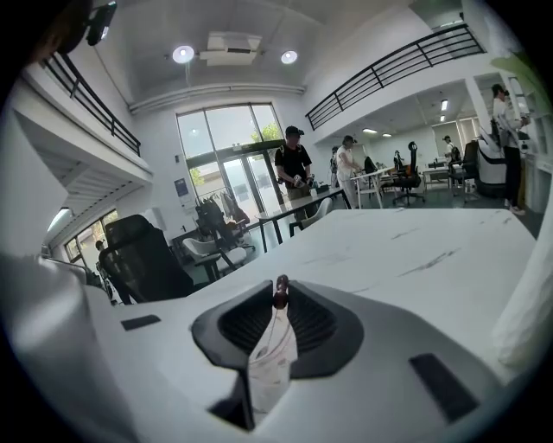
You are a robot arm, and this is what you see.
camera depth of the point at (342, 133) ... 4.09 m
spatial distance the point at (174, 248) to the point at (342, 133) ... 6.75 m
the point at (168, 195) camera distance ... 2.90 m
lens-to-point at (256, 107) distance ... 4.07 m
shallower of the point at (251, 109) and the point at (200, 118) ... The point at (200, 118)
